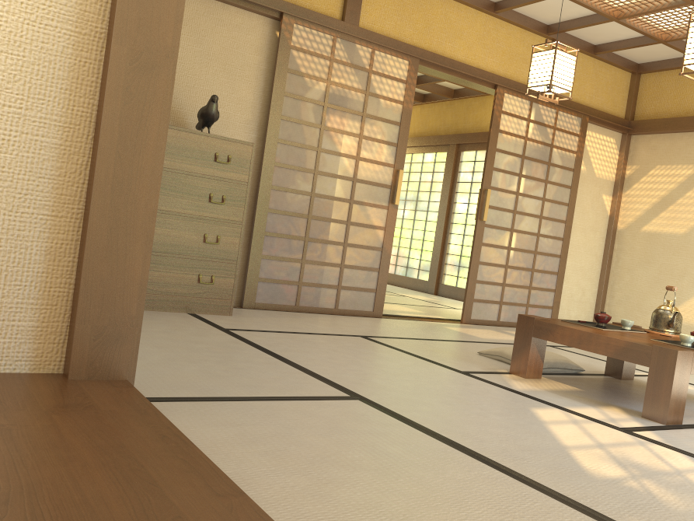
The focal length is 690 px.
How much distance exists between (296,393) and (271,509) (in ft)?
3.85

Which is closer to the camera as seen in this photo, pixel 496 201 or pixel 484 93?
pixel 496 201

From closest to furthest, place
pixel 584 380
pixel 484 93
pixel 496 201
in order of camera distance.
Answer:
pixel 584 380 < pixel 496 201 < pixel 484 93

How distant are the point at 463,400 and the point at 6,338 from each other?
1.90 meters

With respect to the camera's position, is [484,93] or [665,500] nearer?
[665,500]

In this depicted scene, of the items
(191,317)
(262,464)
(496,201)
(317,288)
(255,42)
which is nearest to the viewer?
(262,464)

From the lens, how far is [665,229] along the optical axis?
7.16 metres

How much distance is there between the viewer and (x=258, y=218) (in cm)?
529

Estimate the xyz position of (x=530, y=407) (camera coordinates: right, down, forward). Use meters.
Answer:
(0.84, 0.67, 3.13)

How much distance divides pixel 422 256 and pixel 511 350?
6155 millimetres

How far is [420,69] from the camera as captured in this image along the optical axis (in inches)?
242

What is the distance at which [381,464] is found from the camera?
202 cm

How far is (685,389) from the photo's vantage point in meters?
3.19

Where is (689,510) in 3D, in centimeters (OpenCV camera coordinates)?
(100, 73, 199)

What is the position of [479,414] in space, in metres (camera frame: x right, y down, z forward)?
(0.54, 0.64, 2.83)

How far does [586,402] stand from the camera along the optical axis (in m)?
3.43

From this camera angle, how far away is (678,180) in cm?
710

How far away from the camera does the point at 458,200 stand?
32.6 feet

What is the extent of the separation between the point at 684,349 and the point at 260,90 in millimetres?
3522

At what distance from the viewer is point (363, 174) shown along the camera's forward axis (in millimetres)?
5759

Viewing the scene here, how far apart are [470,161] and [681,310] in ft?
12.5

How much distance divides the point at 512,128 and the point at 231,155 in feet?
10.3

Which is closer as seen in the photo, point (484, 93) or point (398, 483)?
point (398, 483)
